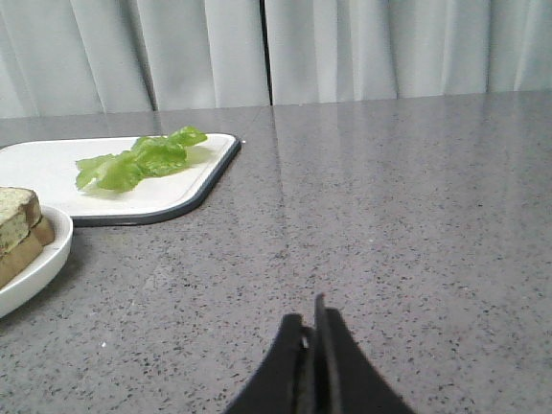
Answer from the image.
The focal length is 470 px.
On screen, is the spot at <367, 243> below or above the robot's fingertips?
above
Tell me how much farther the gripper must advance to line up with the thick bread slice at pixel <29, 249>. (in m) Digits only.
0.203
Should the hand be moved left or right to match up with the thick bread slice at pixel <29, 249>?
left
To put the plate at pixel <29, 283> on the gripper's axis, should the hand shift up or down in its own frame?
down
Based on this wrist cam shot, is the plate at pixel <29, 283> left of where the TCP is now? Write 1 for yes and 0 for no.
1
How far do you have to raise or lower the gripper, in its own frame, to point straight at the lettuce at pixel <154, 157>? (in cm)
3.8 down
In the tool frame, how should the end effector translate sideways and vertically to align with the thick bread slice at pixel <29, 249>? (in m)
0.195 left, 0.065 down
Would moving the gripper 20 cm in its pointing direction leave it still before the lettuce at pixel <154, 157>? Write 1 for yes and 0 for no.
1
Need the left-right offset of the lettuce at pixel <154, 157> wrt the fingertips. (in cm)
15.6 left
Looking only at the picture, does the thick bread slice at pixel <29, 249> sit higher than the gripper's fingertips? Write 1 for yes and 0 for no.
1
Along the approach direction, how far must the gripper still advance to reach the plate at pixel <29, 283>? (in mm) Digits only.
151
